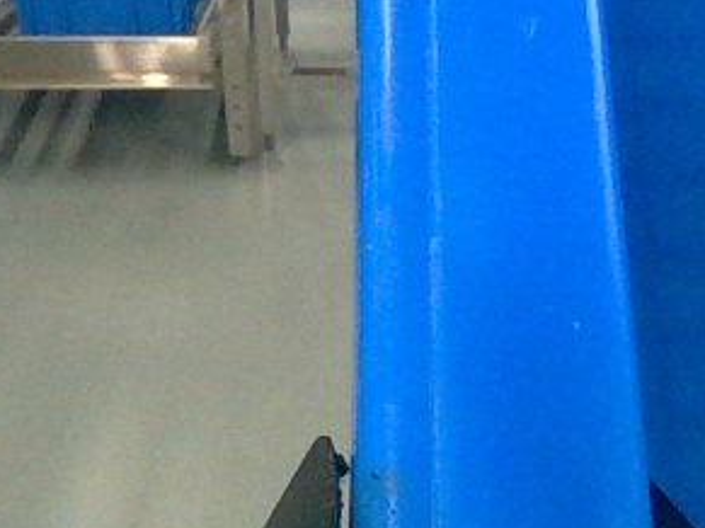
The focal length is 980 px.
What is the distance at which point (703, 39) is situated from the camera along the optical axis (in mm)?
267

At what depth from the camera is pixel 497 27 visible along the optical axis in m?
0.082

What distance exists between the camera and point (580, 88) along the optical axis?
0.079 metres

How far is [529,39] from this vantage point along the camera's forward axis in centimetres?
8.1

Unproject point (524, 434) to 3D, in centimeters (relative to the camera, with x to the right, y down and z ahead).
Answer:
(1.2, 1.2, 7.1)

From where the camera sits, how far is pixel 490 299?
2.89 inches

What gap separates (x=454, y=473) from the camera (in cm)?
7.0

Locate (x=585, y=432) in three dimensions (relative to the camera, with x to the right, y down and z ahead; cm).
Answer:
(1.7, 1.2, 7.0)

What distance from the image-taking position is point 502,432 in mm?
71

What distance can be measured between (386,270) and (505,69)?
0.019 metres

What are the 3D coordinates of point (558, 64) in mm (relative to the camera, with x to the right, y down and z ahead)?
(17, -17, 80)

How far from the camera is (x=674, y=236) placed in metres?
0.249

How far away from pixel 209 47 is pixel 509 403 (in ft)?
5.986

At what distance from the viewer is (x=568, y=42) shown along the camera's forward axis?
81 mm
